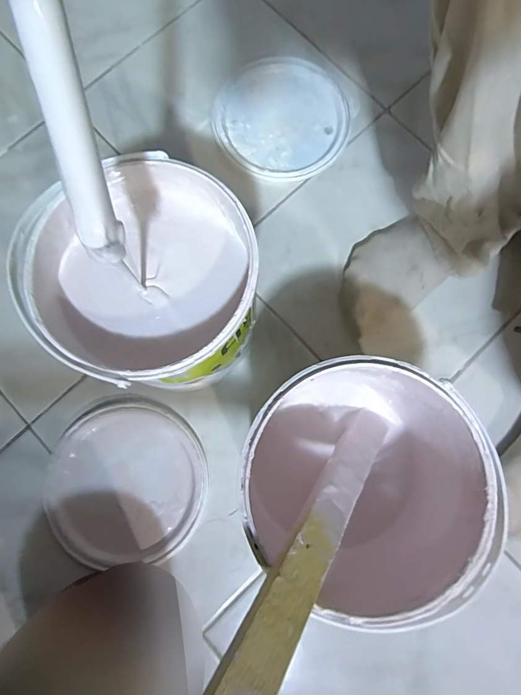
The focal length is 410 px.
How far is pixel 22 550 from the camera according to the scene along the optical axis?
0.45 m

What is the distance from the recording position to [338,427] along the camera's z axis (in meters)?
0.43

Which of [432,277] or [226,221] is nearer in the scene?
[226,221]

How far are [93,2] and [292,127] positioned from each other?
1.080 ft

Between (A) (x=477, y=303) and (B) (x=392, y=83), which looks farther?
(B) (x=392, y=83)

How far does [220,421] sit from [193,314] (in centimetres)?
16.3

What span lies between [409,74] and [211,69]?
0.26m

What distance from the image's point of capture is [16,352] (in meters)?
0.48

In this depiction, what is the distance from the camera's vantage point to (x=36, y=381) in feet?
1.55

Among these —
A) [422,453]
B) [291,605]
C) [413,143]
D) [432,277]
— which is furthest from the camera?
[413,143]

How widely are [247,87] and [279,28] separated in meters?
0.11

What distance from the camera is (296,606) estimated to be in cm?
24.6

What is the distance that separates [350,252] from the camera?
510 millimetres

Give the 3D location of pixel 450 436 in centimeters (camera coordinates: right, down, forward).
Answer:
(15.4, 7.2, 33.4)

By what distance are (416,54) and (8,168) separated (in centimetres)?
55.5

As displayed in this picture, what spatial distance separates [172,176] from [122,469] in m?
0.31

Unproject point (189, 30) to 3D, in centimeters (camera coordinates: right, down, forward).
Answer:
(-9.9, -44.2, 57.3)

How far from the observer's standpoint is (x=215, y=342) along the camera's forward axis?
30.5 cm

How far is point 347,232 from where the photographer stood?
0.52 m

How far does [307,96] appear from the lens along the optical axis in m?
0.54

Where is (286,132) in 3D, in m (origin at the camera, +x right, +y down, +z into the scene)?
(0.033, -0.279, 0.533)

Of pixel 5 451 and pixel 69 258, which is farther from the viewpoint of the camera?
pixel 5 451

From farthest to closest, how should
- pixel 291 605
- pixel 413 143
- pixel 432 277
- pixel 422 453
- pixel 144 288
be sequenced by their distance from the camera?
pixel 413 143
pixel 432 277
pixel 422 453
pixel 144 288
pixel 291 605
